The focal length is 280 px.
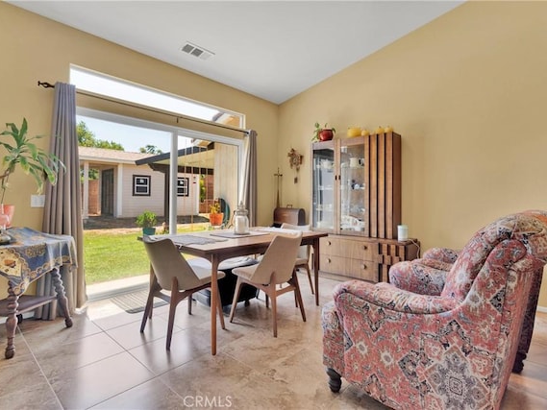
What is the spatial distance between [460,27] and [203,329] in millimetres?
4227

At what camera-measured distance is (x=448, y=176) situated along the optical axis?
3307 mm

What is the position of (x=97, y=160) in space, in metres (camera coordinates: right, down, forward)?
(-2.03, -0.51, 3.16)

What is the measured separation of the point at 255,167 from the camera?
4489 mm

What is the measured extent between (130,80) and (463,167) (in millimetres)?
3995

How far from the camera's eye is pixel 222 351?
6.65 ft

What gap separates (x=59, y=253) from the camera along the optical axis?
90.5 inches

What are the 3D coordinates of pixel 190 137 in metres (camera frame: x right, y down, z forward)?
(-1.17, -0.95, 3.89)

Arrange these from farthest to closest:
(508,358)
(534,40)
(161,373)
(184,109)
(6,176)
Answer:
(184,109) > (534,40) > (6,176) > (161,373) > (508,358)

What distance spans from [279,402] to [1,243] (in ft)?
7.49

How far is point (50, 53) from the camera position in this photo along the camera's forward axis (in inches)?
105

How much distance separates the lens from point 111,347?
2077 millimetres

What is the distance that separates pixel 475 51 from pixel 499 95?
585mm

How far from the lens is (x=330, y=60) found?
12.8 ft

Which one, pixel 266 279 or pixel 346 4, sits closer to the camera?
pixel 266 279

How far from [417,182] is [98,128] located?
3.89 metres

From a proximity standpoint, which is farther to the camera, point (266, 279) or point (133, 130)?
point (133, 130)

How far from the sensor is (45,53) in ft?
8.63

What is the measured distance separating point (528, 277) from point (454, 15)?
3.37 meters

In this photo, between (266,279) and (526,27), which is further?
(526,27)

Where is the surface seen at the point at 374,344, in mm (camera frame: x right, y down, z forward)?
(496, 688, 1369)

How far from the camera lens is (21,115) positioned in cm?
252

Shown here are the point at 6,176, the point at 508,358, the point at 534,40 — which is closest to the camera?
the point at 508,358
